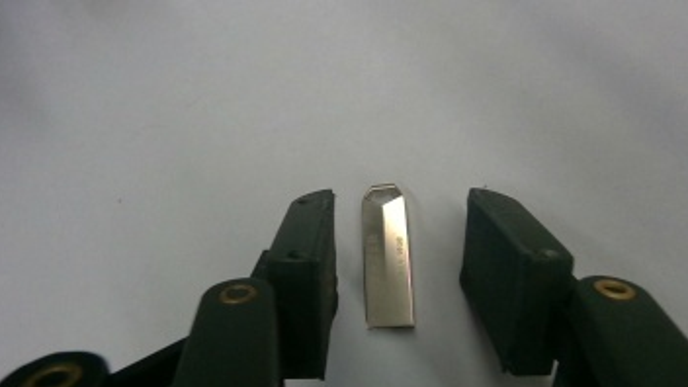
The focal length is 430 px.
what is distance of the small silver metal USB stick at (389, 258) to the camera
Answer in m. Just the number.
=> 0.112
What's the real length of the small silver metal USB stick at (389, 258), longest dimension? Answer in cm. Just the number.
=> 3.9
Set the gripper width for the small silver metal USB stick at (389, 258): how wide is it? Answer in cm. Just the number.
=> 1.2
